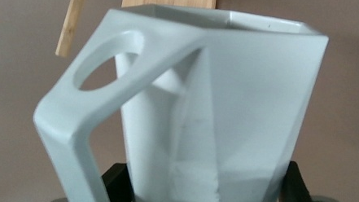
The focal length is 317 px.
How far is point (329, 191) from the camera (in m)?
0.386
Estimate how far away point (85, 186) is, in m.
0.088
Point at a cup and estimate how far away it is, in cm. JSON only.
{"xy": [220, 135], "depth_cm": 10.7}
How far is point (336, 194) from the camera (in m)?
0.384
